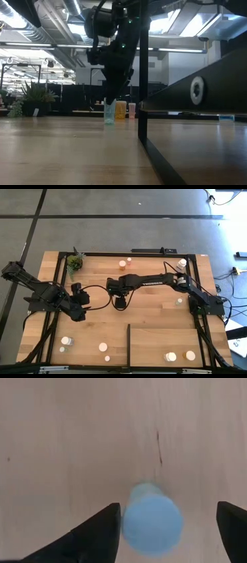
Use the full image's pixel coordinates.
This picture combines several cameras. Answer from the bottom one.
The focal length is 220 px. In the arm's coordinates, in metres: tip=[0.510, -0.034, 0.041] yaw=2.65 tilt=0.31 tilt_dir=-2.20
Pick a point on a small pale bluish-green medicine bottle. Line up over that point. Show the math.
Small pale bluish-green medicine bottle: at (151, 525)
Spot straight below the gripper: (173, 513)
Gap right in the image ≈ -0.012 m
Gap up in the image ≈ -0.002 m
Image right, in the arm's axes = (cos(yaw), sin(yaw)) = (cos(2.65), sin(2.65)) = (-0.882, 0.472)
Image up, in the arm's axes = (-sin(yaw), cos(yaw)) = (-0.472, -0.882)
Move = gap right * image right + gap up * image up = -0.012 * (-0.882, 0.472) + (-0.002) * (-0.472, -0.882) = (0.012, -0.004) m
Target = tip + move = (0.510, -0.034) + (0.012, -0.004) = (0.522, -0.038) m
Distance to move = sqrt(0.012^2 + (-0.004)^2) = 0.013 m
Lined up before the move (within 0.02 m)? 0.013 < 0.02, so yes
